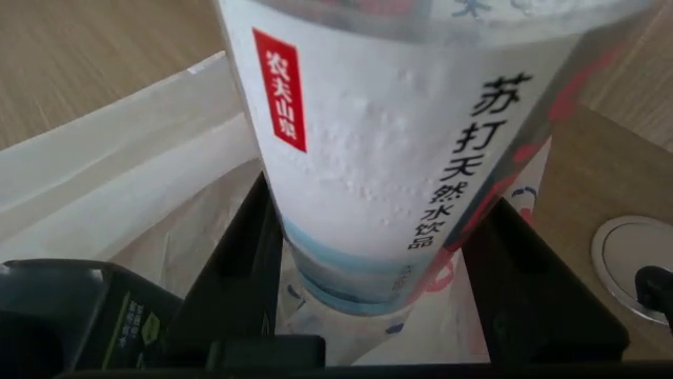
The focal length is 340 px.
Estimate the distance from the camera to the bag at (116, 179).
I'd estimate 190 mm.
Q: distance between the bag at (116, 179) and the surface at (630, 104)?
~330 mm
Find the distance between the surface at (630, 104) and the camera.
Depth: 229 mm.
Quick one: depth of the surface at (171, 192)?
That's 196 mm.
Estimate the camera's range to the surface at (218, 219).
The surface at (218, 219) sits about 202 mm away.
